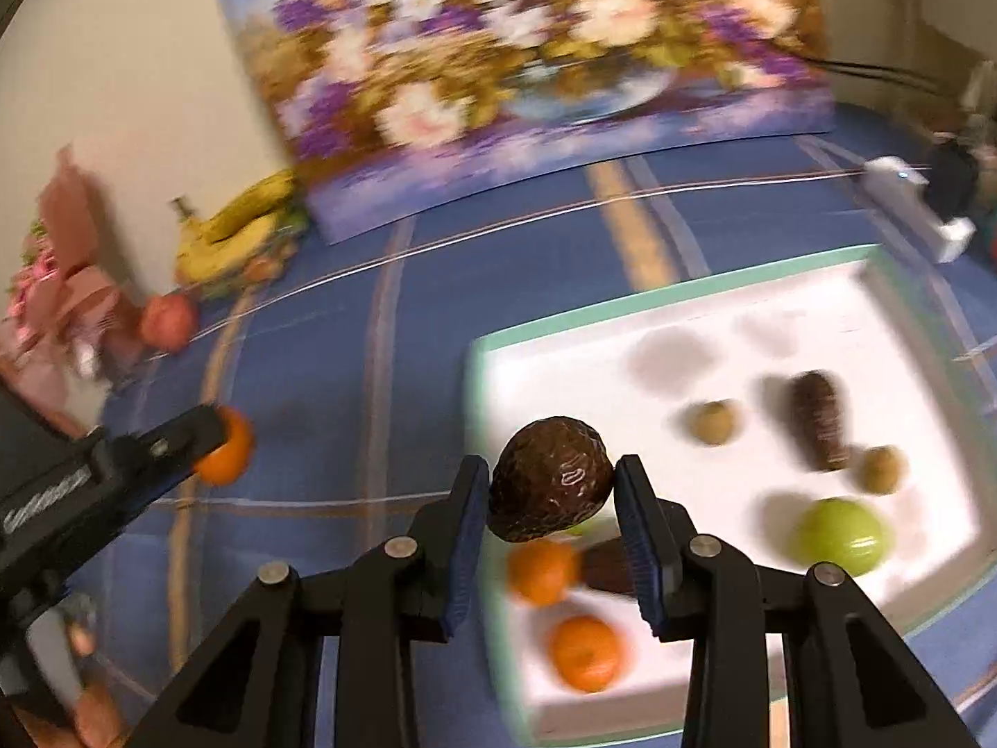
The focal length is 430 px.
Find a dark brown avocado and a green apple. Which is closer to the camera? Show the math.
Dark brown avocado: at (551, 475), depth ≈ 11.0 cm
Green apple: at (841, 537), depth ≈ 14.2 cm
Depths: 11.0 < 14.2
Answer: dark brown avocado
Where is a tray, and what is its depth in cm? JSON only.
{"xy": [683, 292], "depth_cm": 24.8}
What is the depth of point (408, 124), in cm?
34.3
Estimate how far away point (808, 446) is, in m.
0.199
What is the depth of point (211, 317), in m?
0.418
